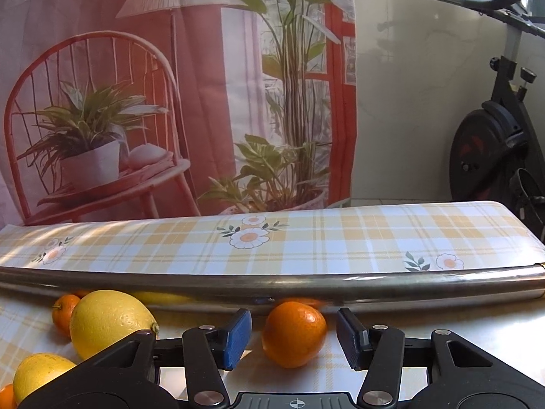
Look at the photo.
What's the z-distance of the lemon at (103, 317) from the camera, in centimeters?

around 13.4 cm

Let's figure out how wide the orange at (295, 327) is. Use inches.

around 1.3 in

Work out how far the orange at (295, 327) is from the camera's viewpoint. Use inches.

around 5.8 in

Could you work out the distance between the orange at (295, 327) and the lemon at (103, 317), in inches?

around 4.4 in

